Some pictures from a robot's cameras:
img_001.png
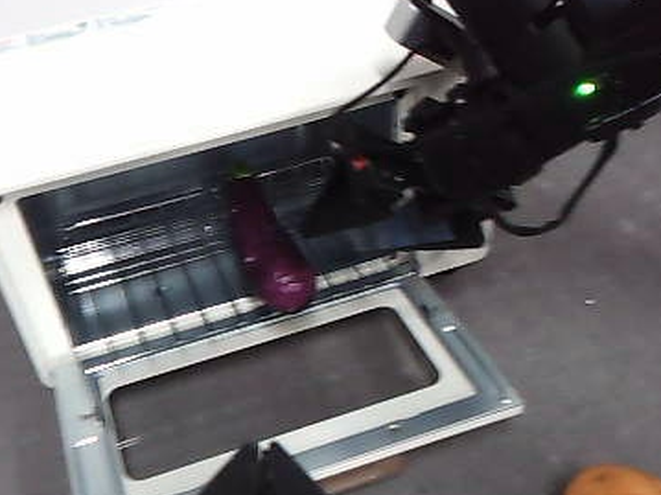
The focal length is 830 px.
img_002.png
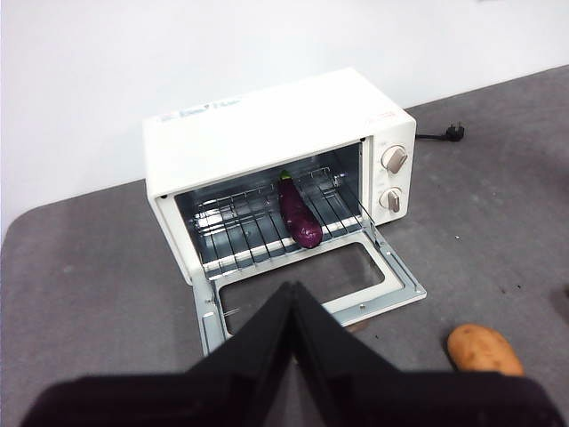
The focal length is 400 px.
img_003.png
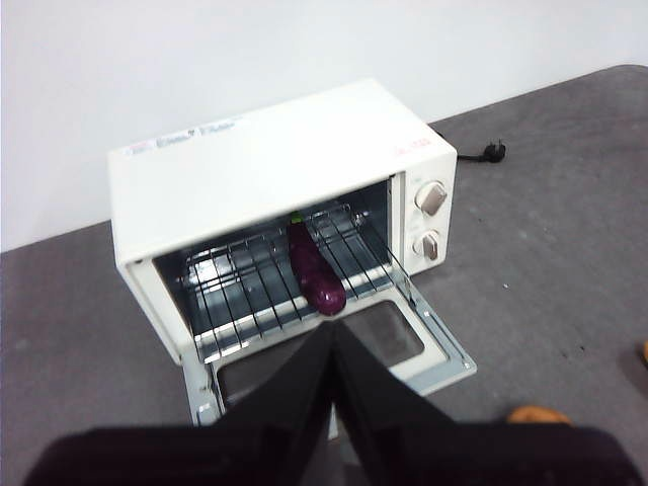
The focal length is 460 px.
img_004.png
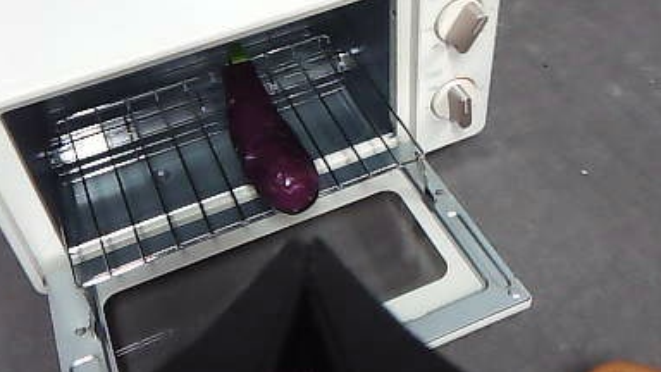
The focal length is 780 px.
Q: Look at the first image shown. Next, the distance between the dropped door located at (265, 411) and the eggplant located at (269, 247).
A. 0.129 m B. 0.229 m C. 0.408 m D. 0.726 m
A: A
